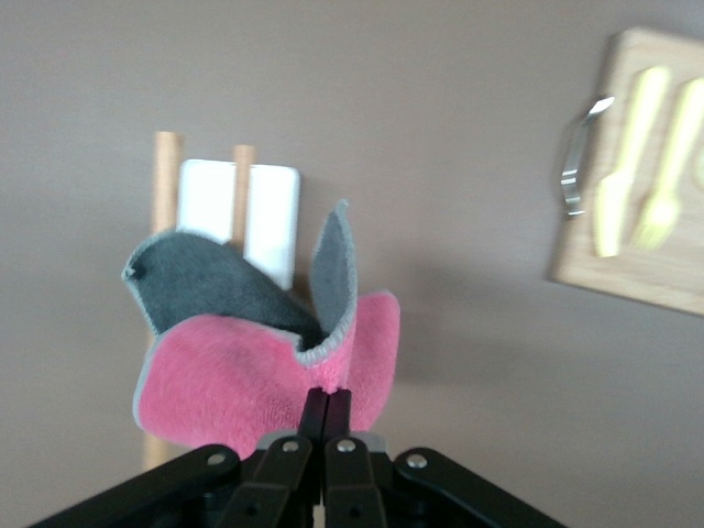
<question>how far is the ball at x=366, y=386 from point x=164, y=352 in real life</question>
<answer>No ball in this image.</answer>
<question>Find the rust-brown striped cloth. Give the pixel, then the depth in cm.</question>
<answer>No rust-brown striped cloth visible.</answer>
